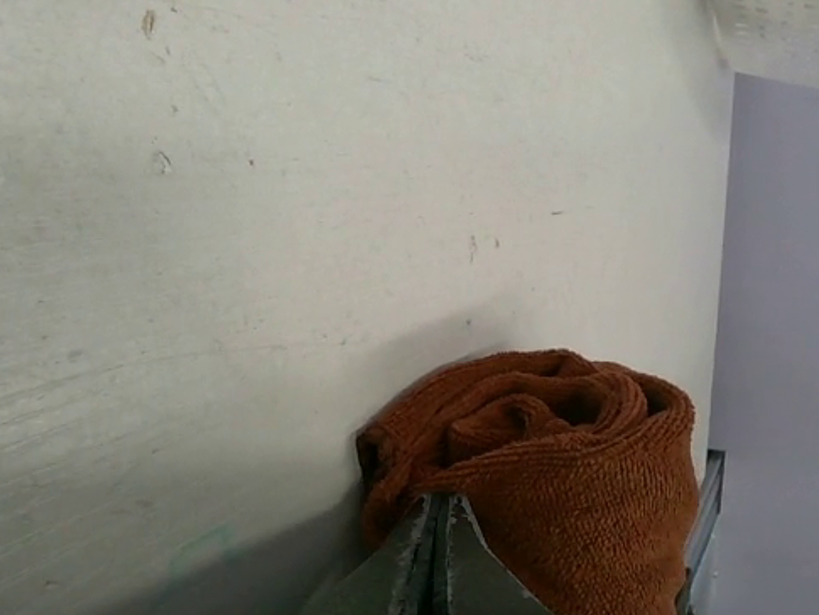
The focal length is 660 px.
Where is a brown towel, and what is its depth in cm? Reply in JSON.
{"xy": [563, 446], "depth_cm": 13.9}
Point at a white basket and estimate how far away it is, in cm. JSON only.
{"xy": [818, 34], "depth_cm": 37.9}
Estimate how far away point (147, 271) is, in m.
0.095
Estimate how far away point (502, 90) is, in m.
0.185
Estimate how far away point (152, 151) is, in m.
0.094
